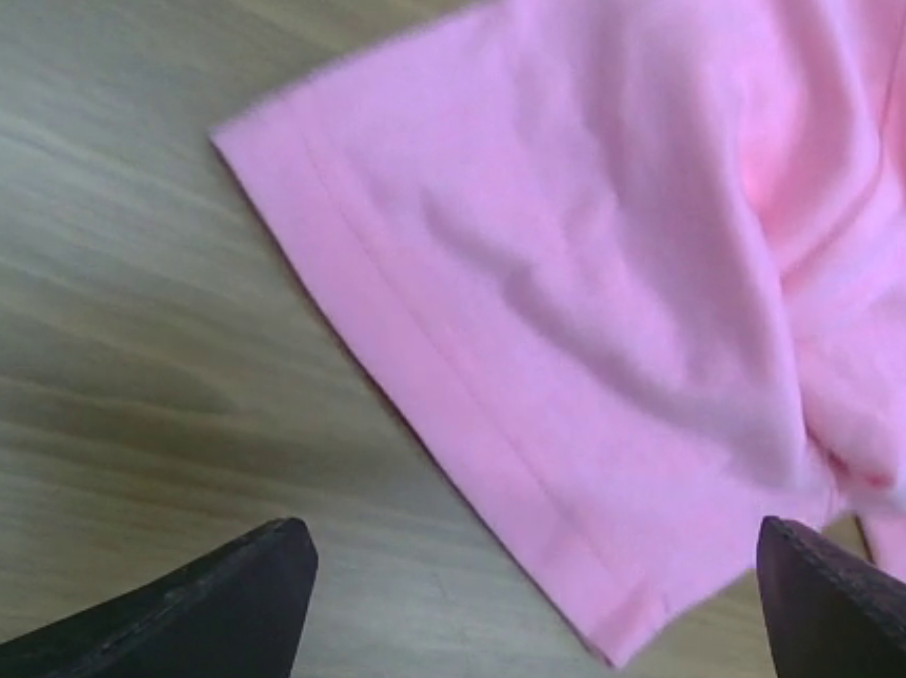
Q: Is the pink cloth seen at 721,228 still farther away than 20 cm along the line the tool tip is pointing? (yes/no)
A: No
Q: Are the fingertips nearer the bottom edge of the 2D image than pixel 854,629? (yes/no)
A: No.
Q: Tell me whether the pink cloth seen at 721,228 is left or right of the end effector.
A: I'd say right.
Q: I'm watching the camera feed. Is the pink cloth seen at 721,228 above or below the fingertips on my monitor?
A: In the image, the pink cloth seen at 721,228 is above the fingertips.
